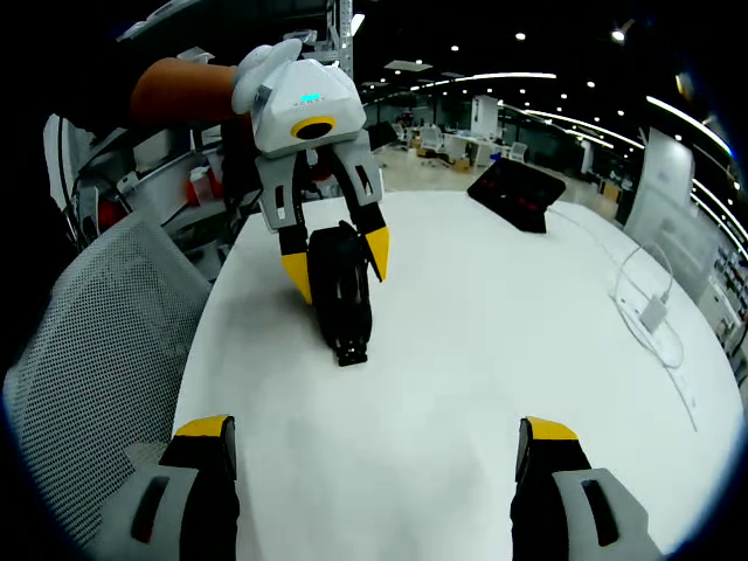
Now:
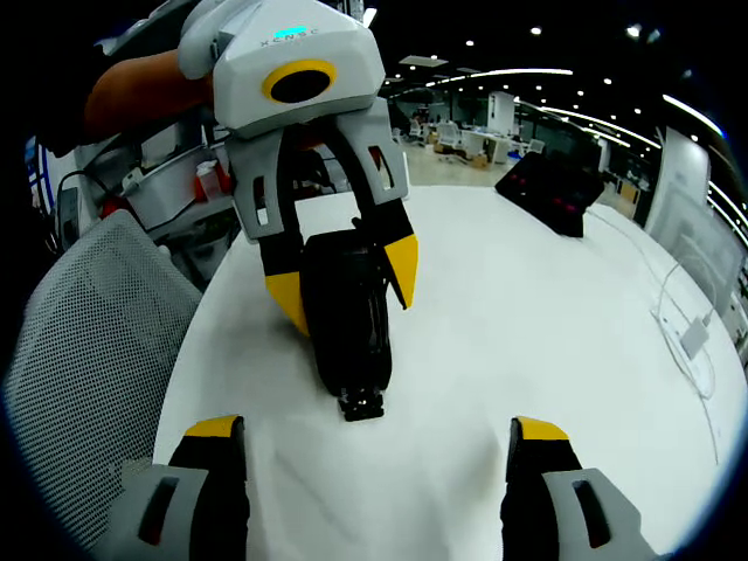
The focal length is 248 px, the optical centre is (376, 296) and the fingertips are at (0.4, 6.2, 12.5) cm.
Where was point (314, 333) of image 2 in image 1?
[316, 296]
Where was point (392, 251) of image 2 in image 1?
[370, 238]
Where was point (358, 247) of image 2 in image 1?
[347, 237]
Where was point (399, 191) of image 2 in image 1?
[376, 196]
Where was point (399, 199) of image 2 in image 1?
[376, 202]
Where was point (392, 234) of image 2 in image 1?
[370, 226]
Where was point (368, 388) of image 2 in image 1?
[355, 339]
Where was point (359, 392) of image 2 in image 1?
[348, 343]
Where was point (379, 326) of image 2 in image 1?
[362, 287]
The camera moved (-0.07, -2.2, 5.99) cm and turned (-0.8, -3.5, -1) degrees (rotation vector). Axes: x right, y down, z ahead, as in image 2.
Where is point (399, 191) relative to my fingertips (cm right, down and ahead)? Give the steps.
Match in image 1: (376, 196)
Lens distortion: small
With the camera's turn undone = (376, 196) rotated by (0.8, 3.5, 1) degrees = (393, 192)
Disparity in x = 393 − 399 = -6 px, too small to triangulate
Estimated depth ≈ 13.2 cm
Right of the camera ≈ 1.3 cm
Down from the camera ≈ -6.0 cm
Offset = (right, down, depth) − fingertips = (1.3, -6.0, 13.2) − (0.4, 6.2, 12.5) = (0.9, -12.2, 0.7) cm
Between the fingers? no
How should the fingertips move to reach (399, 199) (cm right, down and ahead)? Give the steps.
Match in image 1: (376, 202)
Lens distortion: small
With the camera's turn undone = (376, 202) rotated by (0.8, 3.5, 1) degrees = (393, 198)
Disparity in x = 393 − 399 = -6 px, too small to triangulate
Estimated depth ≈ 13.5 cm
Right of the camera ≈ 1.3 cm
Down from the camera ≈ -5.6 cm
Offset = (right, down, depth) − fingertips = (1.3, -5.6, 13.5) − (0.4, 6.2, 12.5) = (0.9, -11.8, 1.0) cm
Between the fingers? no
